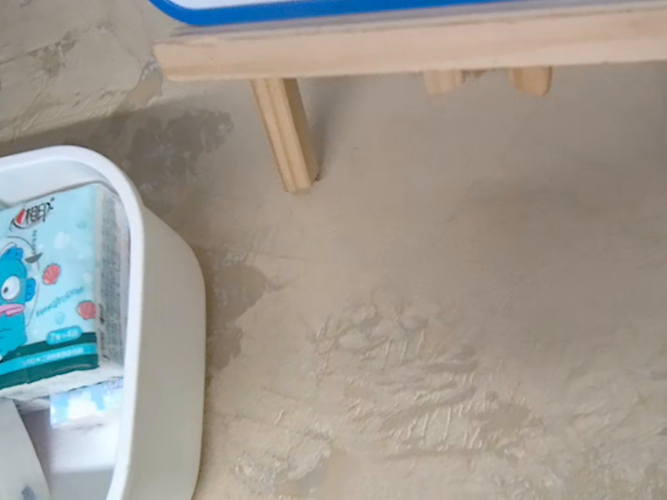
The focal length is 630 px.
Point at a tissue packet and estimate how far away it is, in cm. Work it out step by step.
Position in the image: (60, 239)
Endpoints: (49, 393), (59, 192)
Apparent span = sqrt((59 - 49)^2 + (393 - 192)^2) = 201 px
True span: about 7.7 cm
Depth = focal length * true span / apparent span = 630 * 7.7 / 201 = 24.1 cm
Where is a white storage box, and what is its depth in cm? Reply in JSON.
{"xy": [121, 491], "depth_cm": 21.6}
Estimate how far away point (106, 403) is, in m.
0.263
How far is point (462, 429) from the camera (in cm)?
24.7
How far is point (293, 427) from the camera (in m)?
0.267
